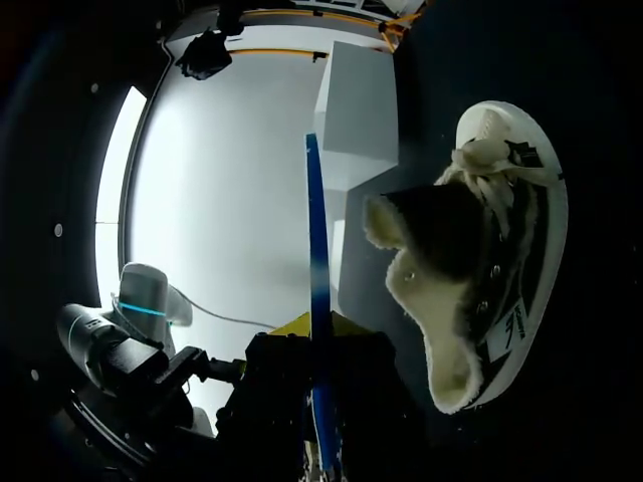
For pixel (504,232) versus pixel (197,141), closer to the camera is pixel (504,232).
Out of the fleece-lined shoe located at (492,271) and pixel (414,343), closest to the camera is the fleece-lined shoe located at (492,271).
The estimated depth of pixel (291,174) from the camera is 1.51 meters.
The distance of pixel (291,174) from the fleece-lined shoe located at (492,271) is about 1.54 meters.
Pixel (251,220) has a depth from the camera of 1.48 meters.
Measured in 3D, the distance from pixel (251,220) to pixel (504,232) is 1.54 meters.
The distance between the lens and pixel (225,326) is 1.48 meters.
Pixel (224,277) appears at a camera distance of 1.47 meters.
